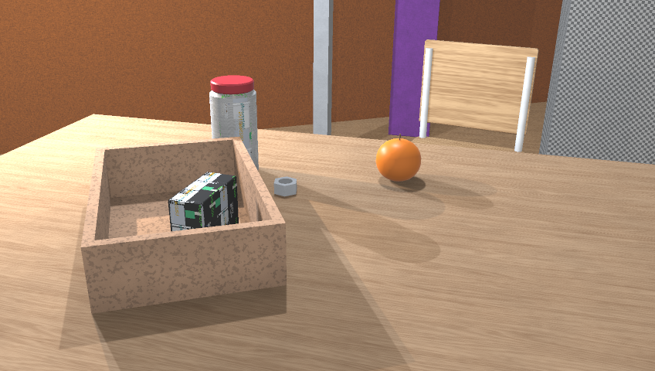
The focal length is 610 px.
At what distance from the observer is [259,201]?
2.330 ft

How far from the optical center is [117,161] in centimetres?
84.6

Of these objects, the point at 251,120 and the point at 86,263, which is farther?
the point at 251,120

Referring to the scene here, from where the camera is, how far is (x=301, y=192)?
2.938 feet

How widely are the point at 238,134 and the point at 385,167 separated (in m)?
0.227

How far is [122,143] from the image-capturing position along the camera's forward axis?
3.584 ft

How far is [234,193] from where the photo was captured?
29.36 inches

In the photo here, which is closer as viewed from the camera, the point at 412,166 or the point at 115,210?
the point at 115,210

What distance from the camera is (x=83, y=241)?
589 millimetres

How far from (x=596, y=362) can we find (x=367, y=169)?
510mm

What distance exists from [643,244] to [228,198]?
20.43 inches

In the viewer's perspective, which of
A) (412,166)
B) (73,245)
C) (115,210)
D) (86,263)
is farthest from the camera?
(412,166)

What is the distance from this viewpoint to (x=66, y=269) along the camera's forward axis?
685 millimetres

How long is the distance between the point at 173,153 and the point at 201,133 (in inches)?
11.54

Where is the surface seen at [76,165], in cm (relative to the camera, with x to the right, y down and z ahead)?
(-40.7, -3.2, 98.6)

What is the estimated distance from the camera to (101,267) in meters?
0.591

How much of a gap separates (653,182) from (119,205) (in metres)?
0.806

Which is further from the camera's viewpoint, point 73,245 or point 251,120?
point 251,120

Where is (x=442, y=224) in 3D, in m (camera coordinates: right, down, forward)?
(0.153, 0.052, 0.804)

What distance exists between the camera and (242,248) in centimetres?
62.8

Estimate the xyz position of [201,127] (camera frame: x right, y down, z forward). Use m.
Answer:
(-0.245, -0.112, 1.185)

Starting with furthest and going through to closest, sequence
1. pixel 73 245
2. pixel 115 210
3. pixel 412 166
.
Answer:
1. pixel 412 166
2. pixel 115 210
3. pixel 73 245

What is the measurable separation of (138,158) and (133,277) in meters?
0.290
